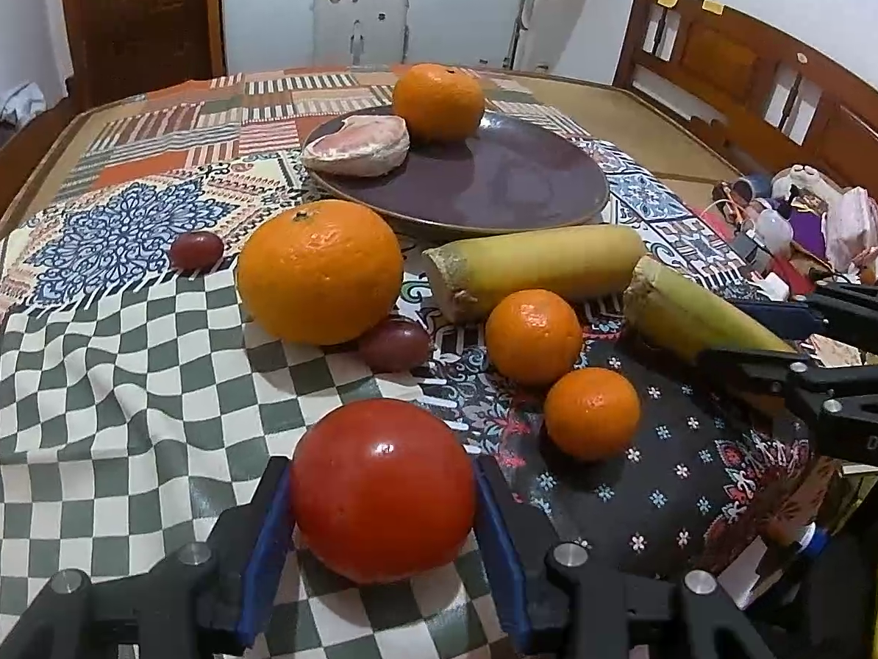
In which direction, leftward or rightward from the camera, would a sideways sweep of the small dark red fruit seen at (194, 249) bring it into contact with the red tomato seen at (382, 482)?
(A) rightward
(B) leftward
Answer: (A) rightward
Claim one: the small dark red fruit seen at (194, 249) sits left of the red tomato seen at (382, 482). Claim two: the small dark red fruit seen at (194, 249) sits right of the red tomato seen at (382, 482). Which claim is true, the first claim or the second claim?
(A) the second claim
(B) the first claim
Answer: (B) the first claim
